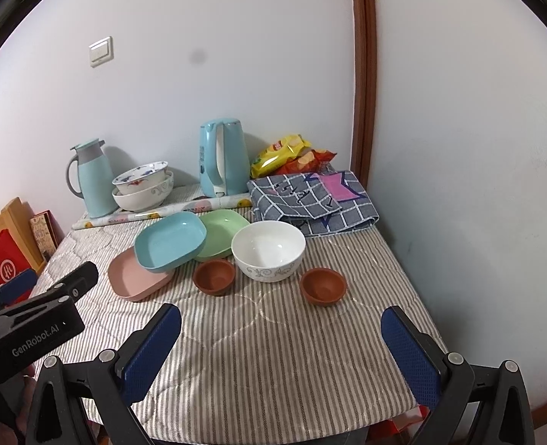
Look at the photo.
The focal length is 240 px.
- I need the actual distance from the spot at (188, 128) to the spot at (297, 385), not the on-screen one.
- approx. 704 millimeters
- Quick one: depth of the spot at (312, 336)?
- approx. 300 millimeters
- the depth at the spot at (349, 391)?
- approx. 228 millimeters
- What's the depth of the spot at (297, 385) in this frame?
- approx. 244 millimeters
